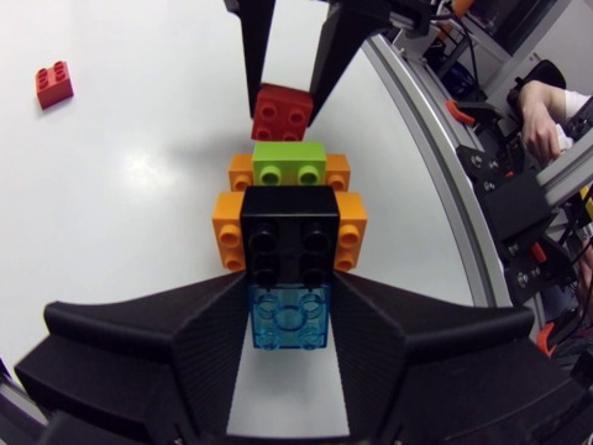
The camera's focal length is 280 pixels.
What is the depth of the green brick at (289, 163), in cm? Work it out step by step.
Actual span ~ 3.2 cm
Edges: (252, 163), (326, 163)
Apparent span = 326 - 252 = 74 px
Depth = focal length * actual span / apparent span = 280 * 3.2 / 74 = 12.1 cm
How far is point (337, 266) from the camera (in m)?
0.11
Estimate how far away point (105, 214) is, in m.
0.14
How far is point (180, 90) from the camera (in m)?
0.21
